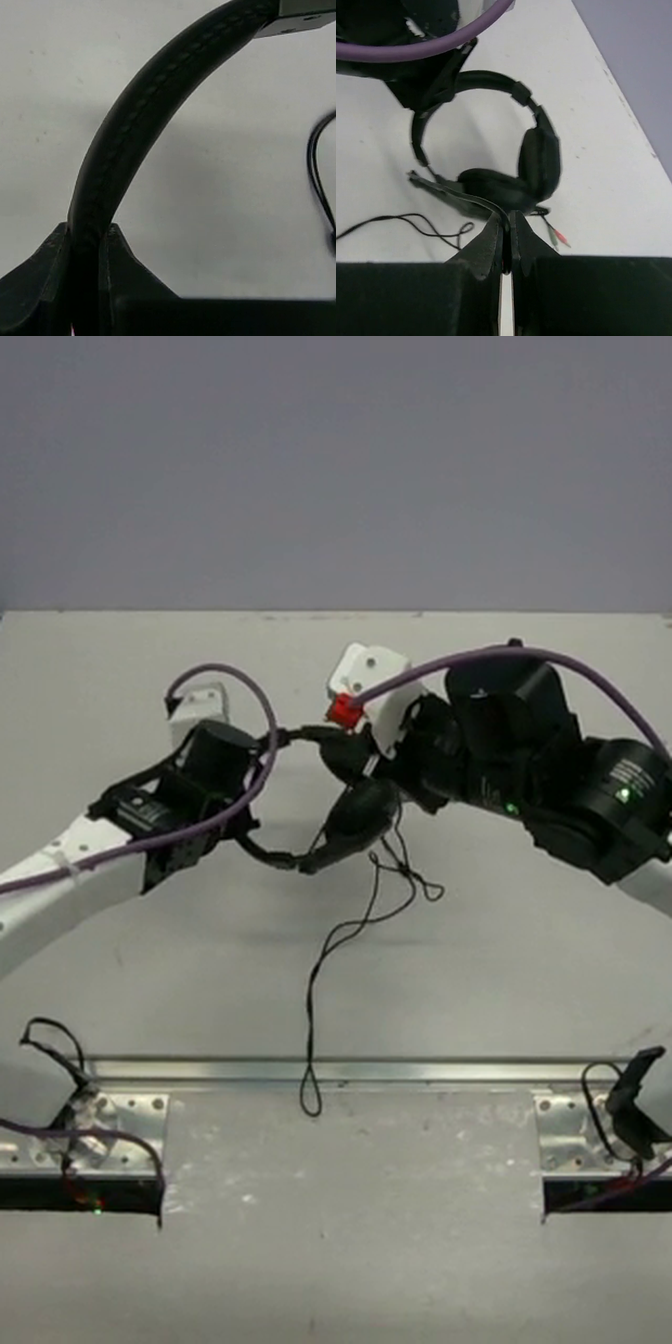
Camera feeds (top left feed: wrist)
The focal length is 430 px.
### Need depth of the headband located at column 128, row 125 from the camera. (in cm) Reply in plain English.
10.5 centimeters.

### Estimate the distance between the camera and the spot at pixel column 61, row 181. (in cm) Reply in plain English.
28.1 centimeters or so.

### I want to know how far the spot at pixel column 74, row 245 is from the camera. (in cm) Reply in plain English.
11.3 centimeters, roughly.

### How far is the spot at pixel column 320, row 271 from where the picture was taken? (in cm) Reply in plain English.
33.6 centimeters or so.

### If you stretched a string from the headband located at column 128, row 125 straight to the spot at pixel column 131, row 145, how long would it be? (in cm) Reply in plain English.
My estimate is 0.5 centimeters.

